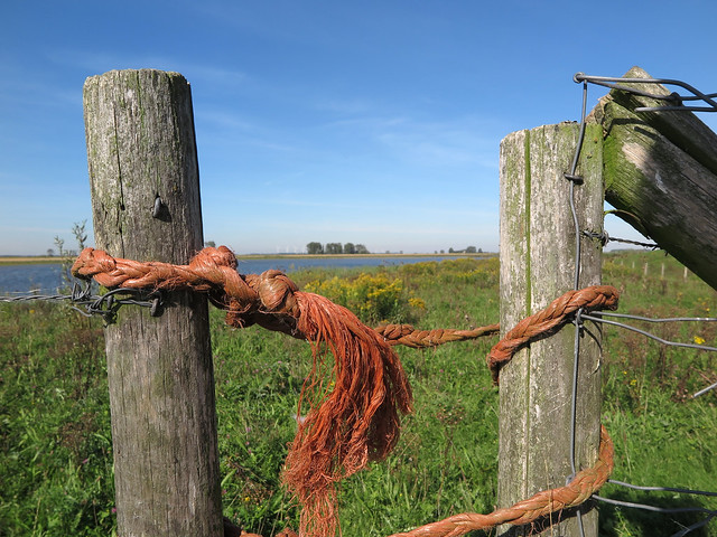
**What's the minimum gripper opening that fits around the orange rope located at (x=549, y=321)?
A) 0.024 m
B) 0.013 m**
A

**Could you estimate how far the orange rope located at (x=549, y=321) is from the camera?
A) 0.824 m
B) 1.322 m
C) 0.513 m**
C

